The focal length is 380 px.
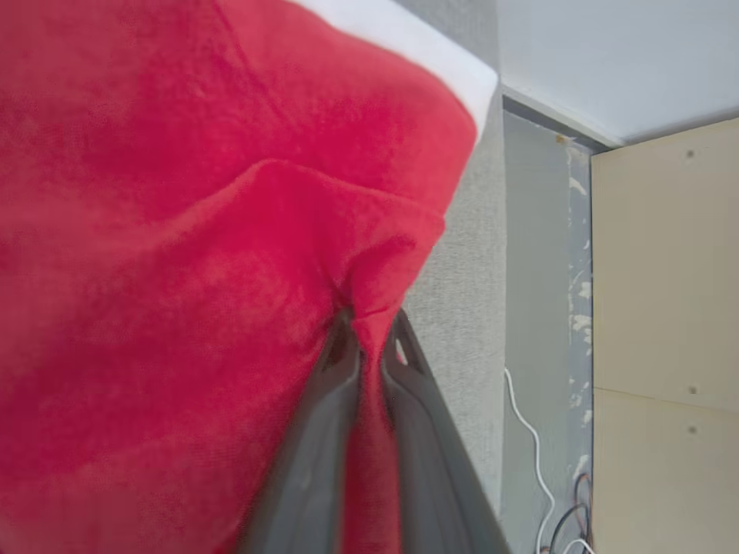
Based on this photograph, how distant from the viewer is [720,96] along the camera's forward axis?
2.023 feet

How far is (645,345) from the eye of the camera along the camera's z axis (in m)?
0.784

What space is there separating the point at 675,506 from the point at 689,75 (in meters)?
0.822

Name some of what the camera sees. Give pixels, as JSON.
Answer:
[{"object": "red cloth garment", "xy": [121, 270]}]

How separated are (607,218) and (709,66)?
383mm

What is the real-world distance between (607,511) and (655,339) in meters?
0.433

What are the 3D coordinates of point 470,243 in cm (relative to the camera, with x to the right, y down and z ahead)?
(5.7, -1.9, 20.9)

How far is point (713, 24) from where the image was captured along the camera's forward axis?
0.467 metres

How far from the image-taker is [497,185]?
23.5 centimetres

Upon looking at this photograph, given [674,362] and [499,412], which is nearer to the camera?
[499,412]

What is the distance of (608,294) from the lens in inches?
34.08

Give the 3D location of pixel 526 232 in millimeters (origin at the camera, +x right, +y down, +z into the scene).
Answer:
(330, -93, 779)

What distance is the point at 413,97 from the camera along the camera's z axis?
129mm

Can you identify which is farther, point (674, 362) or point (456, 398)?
point (674, 362)

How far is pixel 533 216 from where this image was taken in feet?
2.608

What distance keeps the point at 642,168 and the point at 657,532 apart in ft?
2.641

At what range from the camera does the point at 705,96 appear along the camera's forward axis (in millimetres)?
624

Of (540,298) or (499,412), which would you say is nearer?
(499,412)
